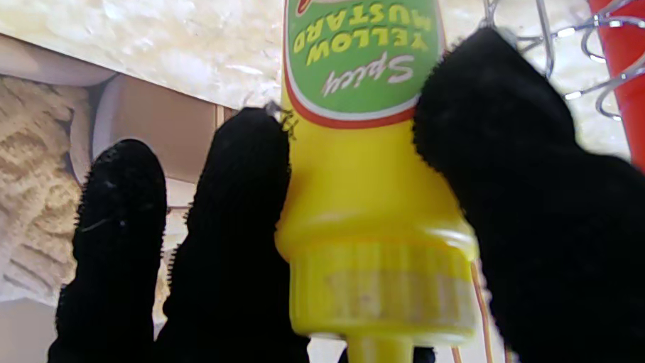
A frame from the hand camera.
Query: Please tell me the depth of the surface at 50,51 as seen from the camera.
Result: 0.279 meters.
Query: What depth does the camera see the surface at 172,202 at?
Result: 0.283 meters.
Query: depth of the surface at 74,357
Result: 0.081 meters.
